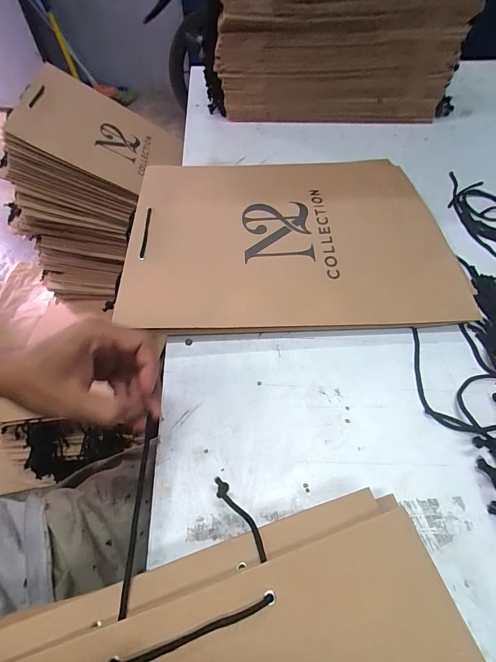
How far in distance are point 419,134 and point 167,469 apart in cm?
77.9

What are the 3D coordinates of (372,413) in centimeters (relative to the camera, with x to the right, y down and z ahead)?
(13.3, 8.8, 35.5)

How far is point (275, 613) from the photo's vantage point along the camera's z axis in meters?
0.221

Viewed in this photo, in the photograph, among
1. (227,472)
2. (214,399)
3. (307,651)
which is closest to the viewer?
(307,651)

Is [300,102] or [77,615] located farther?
[300,102]

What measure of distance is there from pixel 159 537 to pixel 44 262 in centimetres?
100.7

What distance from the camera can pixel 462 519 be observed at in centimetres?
29.9

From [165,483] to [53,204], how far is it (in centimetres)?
78.4

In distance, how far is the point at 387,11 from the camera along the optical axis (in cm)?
58.8

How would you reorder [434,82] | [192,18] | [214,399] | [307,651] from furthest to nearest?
[192,18]
[434,82]
[214,399]
[307,651]

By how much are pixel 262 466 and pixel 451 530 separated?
17.5 cm

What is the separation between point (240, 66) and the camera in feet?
2.041

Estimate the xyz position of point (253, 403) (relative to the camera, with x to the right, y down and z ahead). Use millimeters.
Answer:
(6, 78, 361)

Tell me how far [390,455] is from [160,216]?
42.7 centimetres

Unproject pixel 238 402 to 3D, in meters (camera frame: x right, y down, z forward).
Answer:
(-0.010, 0.078, 0.360)

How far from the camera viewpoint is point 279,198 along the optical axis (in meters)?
0.520

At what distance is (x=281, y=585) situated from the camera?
227 mm

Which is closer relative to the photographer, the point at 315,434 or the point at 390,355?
the point at 315,434

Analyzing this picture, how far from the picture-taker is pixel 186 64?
1750mm

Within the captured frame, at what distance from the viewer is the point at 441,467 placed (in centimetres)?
32.5

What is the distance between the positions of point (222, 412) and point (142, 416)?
3.80 inches

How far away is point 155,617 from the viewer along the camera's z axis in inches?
8.63

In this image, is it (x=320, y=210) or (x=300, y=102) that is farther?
(x=300, y=102)
